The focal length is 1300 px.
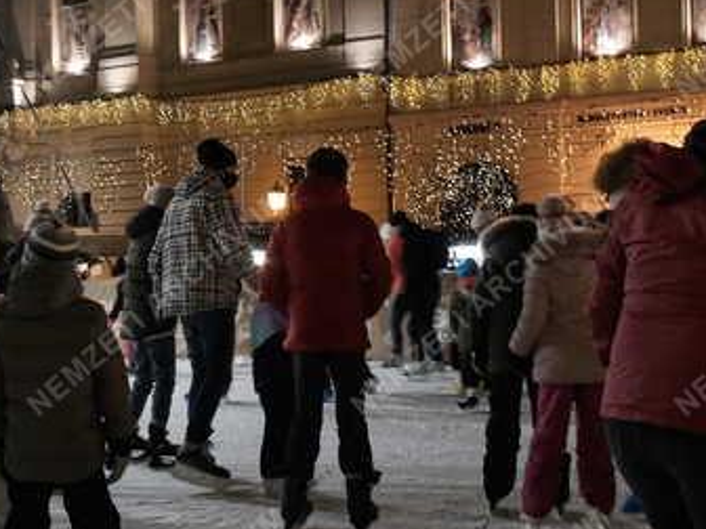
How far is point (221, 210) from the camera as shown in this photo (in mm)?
7612

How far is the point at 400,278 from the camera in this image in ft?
44.8

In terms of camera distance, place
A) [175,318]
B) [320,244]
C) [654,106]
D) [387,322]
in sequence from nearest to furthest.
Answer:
1. [320,244]
2. [175,318]
3. [387,322]
4. [654,106]

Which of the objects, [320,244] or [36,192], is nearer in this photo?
[320,244]

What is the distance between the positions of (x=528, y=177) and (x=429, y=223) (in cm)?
193

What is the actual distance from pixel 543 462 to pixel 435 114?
1919cm

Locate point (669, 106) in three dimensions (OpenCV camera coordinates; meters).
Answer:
(5.25, -2.74, 23.40)

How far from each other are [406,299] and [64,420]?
9.49m

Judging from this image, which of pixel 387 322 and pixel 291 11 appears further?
pixel 291 11

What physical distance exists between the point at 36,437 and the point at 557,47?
20899 mm

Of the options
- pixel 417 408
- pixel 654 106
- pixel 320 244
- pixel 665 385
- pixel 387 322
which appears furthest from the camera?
pixel 654 106

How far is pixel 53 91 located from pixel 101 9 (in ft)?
7.32

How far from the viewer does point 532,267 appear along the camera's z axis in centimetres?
639

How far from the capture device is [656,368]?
11.6ft

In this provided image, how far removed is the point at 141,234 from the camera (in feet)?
27.4

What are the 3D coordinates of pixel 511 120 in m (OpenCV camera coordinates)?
(2.81, -2.65, 24.59)

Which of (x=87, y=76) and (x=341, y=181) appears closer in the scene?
(x=341, y=181)

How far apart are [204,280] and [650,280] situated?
14.0ft

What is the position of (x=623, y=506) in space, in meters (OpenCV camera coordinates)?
(1.32, 1.21, 7.08)

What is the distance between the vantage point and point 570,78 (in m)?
24.2

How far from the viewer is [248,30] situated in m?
27.3

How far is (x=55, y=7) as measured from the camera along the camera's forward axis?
95.1ft

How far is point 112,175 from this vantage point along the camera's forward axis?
27958mm
